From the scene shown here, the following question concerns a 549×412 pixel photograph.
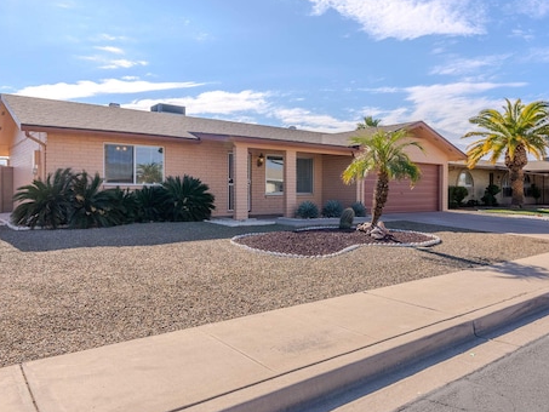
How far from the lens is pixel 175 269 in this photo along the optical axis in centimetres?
764

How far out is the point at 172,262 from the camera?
324 inches

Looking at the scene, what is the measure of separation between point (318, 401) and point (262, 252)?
18.9 ft

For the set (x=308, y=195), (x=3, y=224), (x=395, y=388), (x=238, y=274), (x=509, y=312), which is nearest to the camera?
(x=395, y=388)

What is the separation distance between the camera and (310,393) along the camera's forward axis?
371 centimetres

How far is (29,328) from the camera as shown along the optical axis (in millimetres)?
4704

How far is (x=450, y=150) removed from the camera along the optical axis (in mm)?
22052

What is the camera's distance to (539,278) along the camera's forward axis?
763 centimetres

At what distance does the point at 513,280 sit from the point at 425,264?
1.58 metres

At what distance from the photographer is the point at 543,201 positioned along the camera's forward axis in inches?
1393

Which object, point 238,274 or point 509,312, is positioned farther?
point 238,274

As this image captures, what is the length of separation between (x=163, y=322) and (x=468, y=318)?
11.4 feet

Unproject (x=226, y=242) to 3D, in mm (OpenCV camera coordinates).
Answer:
(-1139, 866, 10726)

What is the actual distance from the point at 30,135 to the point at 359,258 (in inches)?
458

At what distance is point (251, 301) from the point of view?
5.99 m

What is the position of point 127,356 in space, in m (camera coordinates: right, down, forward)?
(-1.31, 1.35, 4.09)

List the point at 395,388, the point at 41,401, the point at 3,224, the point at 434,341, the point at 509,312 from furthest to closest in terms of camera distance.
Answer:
1. the point at 3,224
2. the point at 509,312
3. the point at 434,341
4. the point at 395,388
5. the point at 41,401

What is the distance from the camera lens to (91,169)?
14.7 meters

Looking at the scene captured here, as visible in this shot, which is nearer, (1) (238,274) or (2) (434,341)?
(2) (434,341)

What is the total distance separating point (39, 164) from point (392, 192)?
14.6 metres

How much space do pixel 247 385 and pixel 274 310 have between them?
6.68 feet

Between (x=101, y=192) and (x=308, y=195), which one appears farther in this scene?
(x=308, y=195)

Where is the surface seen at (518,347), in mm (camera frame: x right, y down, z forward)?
(2580, 1495, 4897)
